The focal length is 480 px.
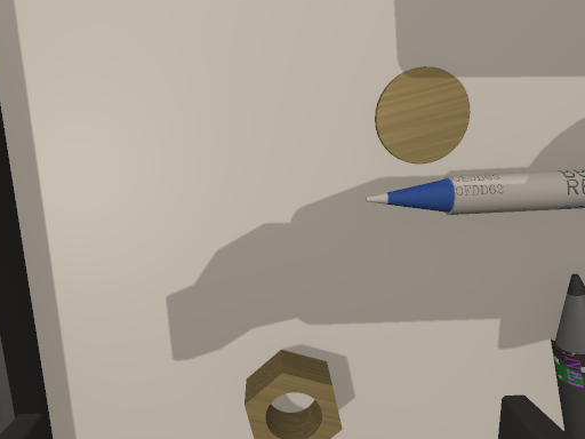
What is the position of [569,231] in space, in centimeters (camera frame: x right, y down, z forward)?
(8.1, 0.4, 14.1)

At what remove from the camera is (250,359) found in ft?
0.476

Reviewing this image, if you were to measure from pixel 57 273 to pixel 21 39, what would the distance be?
0.063 metres

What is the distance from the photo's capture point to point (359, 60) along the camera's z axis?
0.127 m

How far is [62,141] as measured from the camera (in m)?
0.127

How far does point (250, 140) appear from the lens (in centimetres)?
13.0

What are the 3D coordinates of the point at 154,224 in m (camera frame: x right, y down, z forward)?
(-0.039, 0.001, 0.134)

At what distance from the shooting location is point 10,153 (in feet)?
0.418

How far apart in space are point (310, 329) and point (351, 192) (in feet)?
0.142

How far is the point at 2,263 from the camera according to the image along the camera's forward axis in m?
0.123

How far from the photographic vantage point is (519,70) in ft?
0.425

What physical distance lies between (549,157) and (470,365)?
66 millimetres

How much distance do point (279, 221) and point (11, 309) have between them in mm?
76

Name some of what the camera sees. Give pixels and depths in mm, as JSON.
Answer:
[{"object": "coin", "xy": [422, 114], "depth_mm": 129}, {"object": "nut", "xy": [296, 425], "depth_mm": 143}, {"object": "pen", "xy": [526, 191], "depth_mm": 126}]

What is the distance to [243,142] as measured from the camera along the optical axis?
0.130 metres
